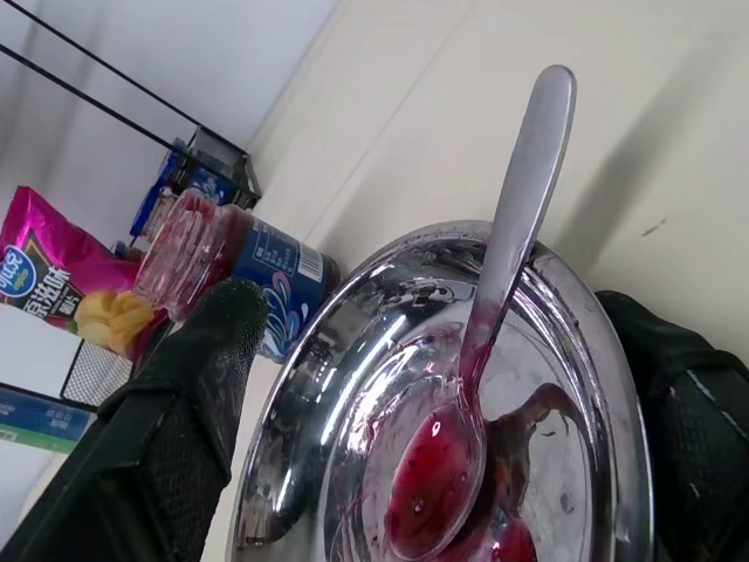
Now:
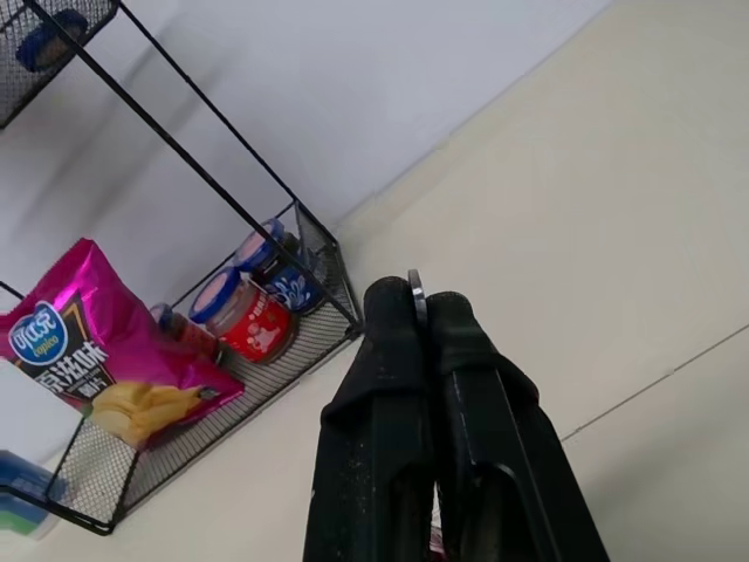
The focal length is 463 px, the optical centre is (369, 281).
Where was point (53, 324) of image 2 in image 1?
[20, 260]
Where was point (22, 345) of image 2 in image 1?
[3, 284]
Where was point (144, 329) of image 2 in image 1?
[97, 251]
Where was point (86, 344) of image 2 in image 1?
[50, 269]
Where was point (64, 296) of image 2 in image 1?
[22, 236]
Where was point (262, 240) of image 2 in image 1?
[170, 153]
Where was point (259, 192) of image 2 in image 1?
[172, 130]
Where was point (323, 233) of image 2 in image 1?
[231, 148]
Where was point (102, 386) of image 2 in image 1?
[76, 302]
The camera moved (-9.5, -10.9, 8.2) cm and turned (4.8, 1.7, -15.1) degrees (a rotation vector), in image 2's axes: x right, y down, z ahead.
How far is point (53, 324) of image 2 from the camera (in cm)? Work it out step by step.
In image 1: (20, 260)
Lens distortion: small
Corrected for the turn = (20, 260) rotated by (-4.8, -1.7, 15.1) degrees = (14, 205)
Disparity in y = 205 - 324 = -119 px
Pixels from centre = 205 - 281 = -76 px
Depth = (focal length * move down - pixels from centre * move ahead) / disparity = (463 * (-10.9) - (-76) * 8.2) / (-119) = (-5046.7 - (-623.2)) / (-119) = -4423.5 / (-119) = 37.2 cm
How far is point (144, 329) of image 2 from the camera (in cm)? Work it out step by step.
In image 1: (97, 251)
Lens distortion: small
Corrected for the turn = (97, 251) rotated by (-4.8, -1.7, 15.1) degrees = (93, 217)
Disparity in y = 217 - 329 = -112 px
Pixels from centre = 217 - 281 = -64 px
Depth = (focal length * move down - pixels from centre * move ahead) / disparity = (463 * (-10.9) - (-64) * 8.2) / (-112) = (-5046.7 - (-524.8)) / (-112) = -4521.9 / (-112) = 40.4 cm
